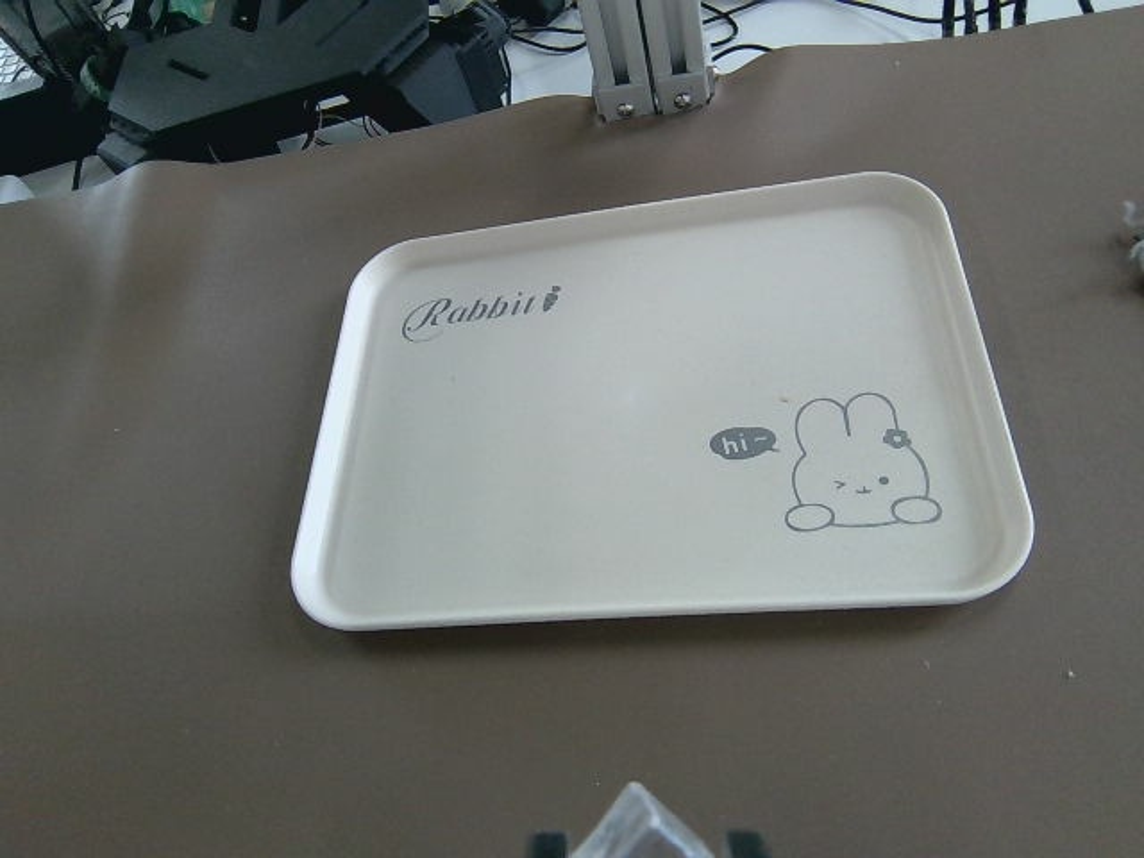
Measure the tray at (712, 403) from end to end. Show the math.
Real size ≈ 30.9 cm
Opposite edges: (324, 414), (994, 384)
Size in pixels = √((994 - 324)² + (414 - 384)²) = 671 px
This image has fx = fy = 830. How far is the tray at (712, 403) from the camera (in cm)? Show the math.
Depth = focal length · real size / size in pixels = 830 · 30.9 / 671 = 38.2 cm
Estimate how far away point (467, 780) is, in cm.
32.1
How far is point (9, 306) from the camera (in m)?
0.540
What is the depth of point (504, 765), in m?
0.320
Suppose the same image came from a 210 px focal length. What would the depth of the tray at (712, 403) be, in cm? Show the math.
Depth = focal length · real size / size in pixels = 210 · 30.9 / 671 = 9.7 cm
